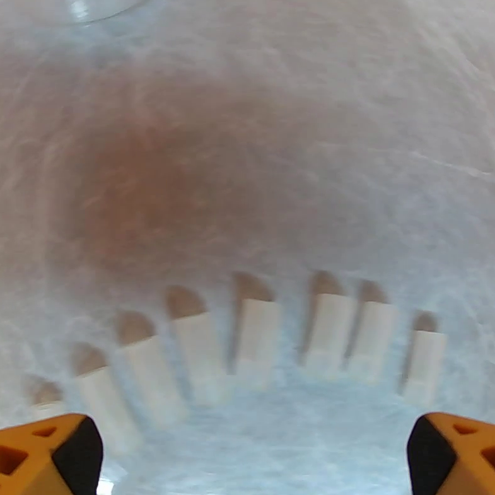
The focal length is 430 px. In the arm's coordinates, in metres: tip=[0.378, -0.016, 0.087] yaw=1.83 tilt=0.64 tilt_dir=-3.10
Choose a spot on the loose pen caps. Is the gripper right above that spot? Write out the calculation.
Loose pen caps: at (253, 340)
Spot straight below the gripper: (192, 365)
Error right in the image ≈ 0.026 m
Error up in the image ≈ 0.011 m
Image right, in the arm's axes = (cos(yaw), sin(yaw)) = (cos(1.83), sin(1.83)) = (-0.256, 0.967)
Image up, in the arm's axes = (-sin(yaw), cos(yaw)) = (-0.967, -0.256)
Move = error right × image right + error up × image up = 0.026 × (-0.256, 0.967) + 0.011 × (-0.967, -0.256) = (-0.017, 0.022) m
New position = tip + move = (0.378, -0.016) + (-0.017, 0.022) = (0.361, 0.006) m
Length of the move = √((-0.017)² + 0.022²) = 0.028 m
Lined up (within 0.02 m)? 0.028 ≥ 0.02, so no
